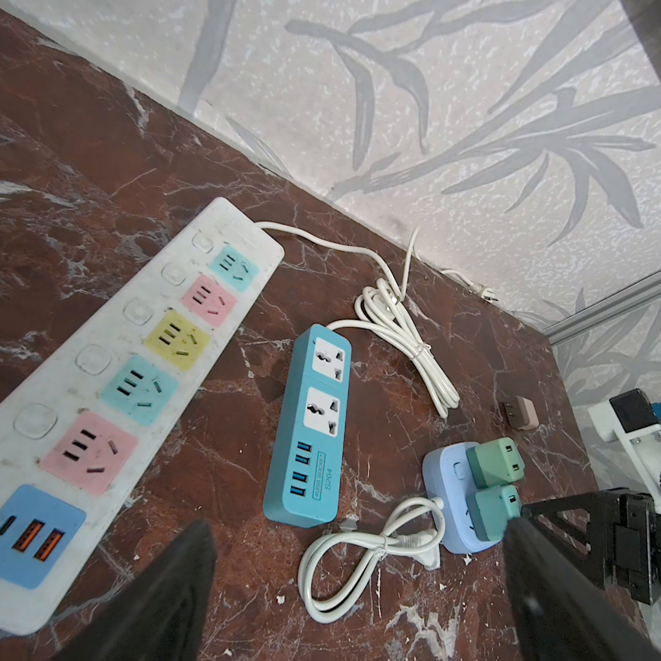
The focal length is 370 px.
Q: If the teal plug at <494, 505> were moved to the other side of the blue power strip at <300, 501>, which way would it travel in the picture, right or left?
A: left
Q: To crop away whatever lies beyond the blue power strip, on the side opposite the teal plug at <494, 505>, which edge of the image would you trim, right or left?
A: left
